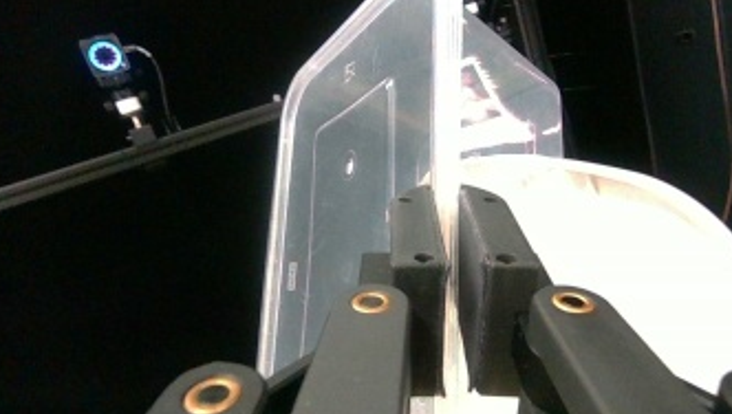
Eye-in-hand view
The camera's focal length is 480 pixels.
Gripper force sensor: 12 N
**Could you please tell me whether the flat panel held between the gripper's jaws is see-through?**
Yes, it is see-through.

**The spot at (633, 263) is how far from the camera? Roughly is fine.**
0.14 m

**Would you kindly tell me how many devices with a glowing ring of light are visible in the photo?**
There is one device with a glowing ring of light.

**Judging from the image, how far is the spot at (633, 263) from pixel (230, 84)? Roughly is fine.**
1.13 m

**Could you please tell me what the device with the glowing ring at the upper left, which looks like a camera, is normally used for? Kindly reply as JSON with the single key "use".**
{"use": "capturing images or video"}

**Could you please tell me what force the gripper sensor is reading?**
12 N

